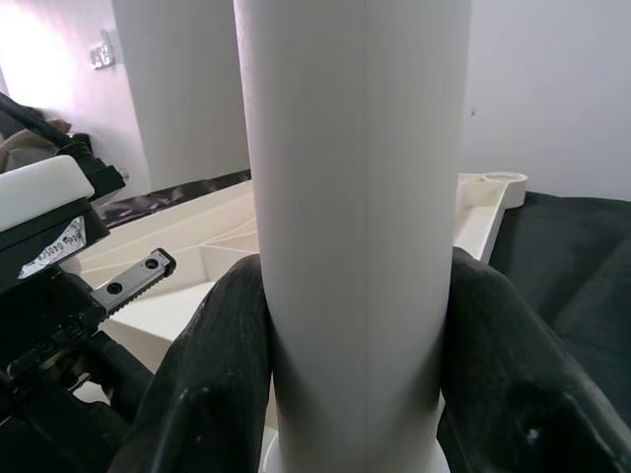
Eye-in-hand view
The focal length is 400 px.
From the viewpoint of this photo, the surface at x=51, y=172 is 4 inches away.
From the camera's viewpoint, the closer of the surface at x=44, y=232 and the surface at x=377, y=422 is the surface at x=377, y=422.
The straight-line distance between the surface at x=249, y=268 and the surface at x=9, y=361 is 4 inches.
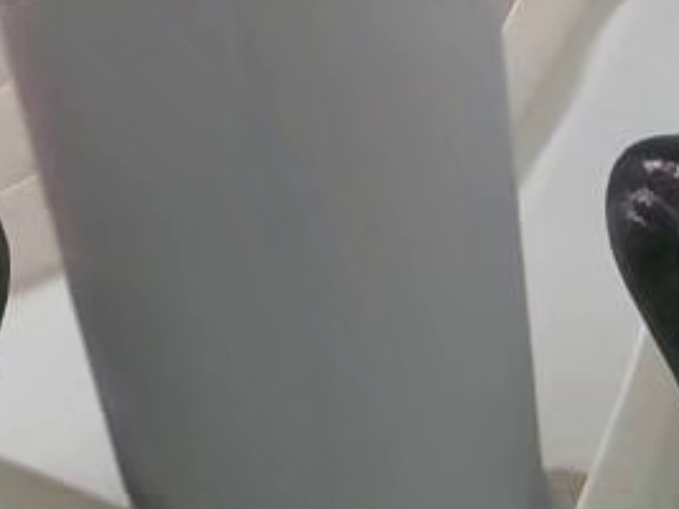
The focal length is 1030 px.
From the viewpoint of this photo, the surface at x=642, y=217 is 4 inches away.
The straight-line distance between the surface at x=247, y=393 and the surface at x=502, y=309 is 1 inch.
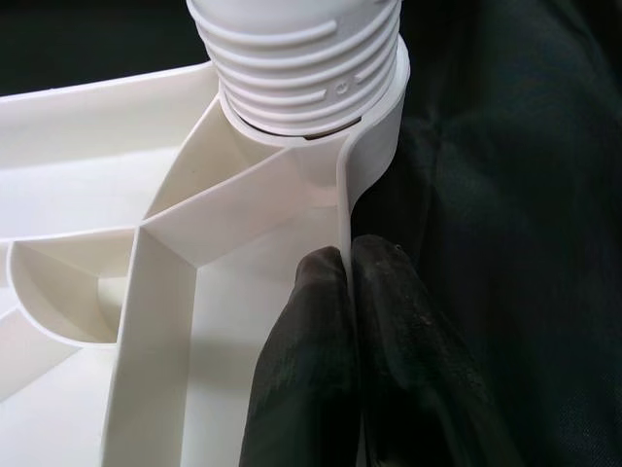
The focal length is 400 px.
From the viewpoint of this photo, the surface at x=190, y=241 is 6 inches away.
The straight-line distance between the surface at x=351, y=362 and the surface at x=406, y=272 is 1 inch.
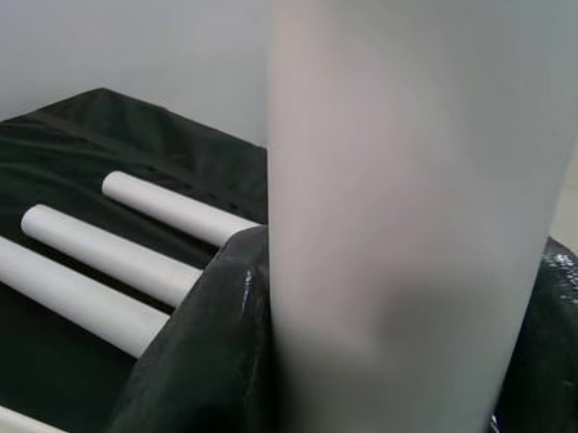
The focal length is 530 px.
From the viewpoint of this photo, the surface at x=388, y=315 is 2 inches away.
The straight-line distance between the surface at x=320, y=227 and the surface at x=172, y=343 is 1 inch.
